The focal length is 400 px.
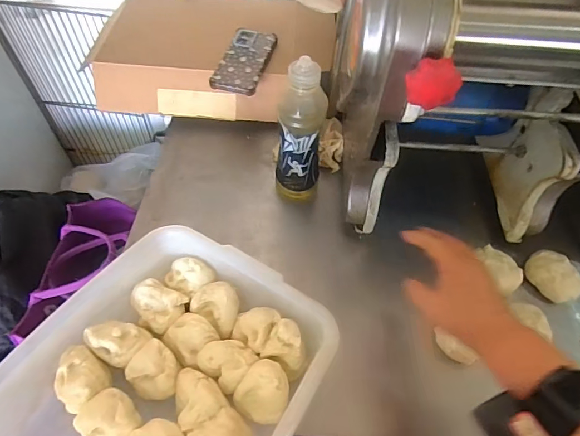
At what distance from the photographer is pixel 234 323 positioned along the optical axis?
493mm

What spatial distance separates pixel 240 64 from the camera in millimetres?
700

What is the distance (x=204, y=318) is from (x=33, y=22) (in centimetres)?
90.7

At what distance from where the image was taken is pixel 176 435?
41.0 cm

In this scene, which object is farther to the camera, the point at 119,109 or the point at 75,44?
the point at 75,44

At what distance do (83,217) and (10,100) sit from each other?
0.449 meters

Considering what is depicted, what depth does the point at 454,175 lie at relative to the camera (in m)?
0.731

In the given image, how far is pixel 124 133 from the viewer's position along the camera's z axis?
47.53 inches

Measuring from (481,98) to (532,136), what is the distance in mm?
85

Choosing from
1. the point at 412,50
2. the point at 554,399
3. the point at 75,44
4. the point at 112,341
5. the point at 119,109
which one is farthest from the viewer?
the point at 75,44

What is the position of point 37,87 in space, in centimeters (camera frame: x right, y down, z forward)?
(-69.8, -35.9, 111.4)

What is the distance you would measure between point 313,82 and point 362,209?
0.601 ft

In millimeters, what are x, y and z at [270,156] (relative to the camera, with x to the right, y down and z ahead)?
(-35, -109, 713)

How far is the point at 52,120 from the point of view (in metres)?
1.193

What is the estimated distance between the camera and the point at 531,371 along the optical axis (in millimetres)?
329

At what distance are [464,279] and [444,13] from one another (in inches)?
9.11

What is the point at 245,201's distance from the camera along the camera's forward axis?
2.188 ft

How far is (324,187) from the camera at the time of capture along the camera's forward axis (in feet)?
2.265

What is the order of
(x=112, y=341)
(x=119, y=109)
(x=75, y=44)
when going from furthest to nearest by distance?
(x=75, y=44) > (x=119, y=109) > (x=112, y=341)

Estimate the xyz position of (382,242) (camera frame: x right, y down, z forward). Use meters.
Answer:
(0.142, 0.037, 0.623)

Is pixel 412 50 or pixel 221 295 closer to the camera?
pixel 412 50

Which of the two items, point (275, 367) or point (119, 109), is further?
point (119, 109)

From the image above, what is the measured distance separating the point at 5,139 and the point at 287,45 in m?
0.759
